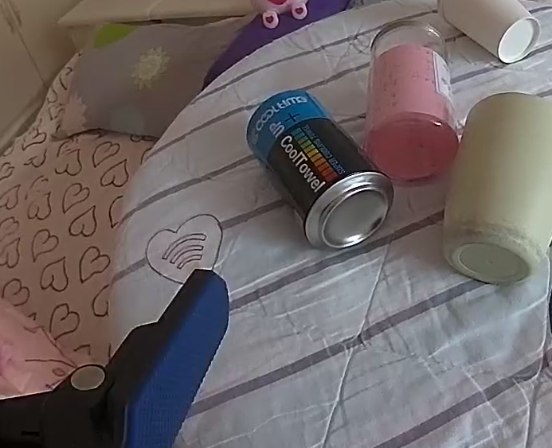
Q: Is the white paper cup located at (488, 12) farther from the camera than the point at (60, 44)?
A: No
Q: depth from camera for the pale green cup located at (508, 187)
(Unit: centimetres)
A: 24.9 cm
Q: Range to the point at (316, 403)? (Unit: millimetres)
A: 266 mm
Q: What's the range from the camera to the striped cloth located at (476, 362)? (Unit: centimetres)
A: 25.1 cm
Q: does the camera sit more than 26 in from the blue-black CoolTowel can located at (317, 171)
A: No
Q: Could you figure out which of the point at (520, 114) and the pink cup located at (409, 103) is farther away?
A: The pink cup located at (409, 103)
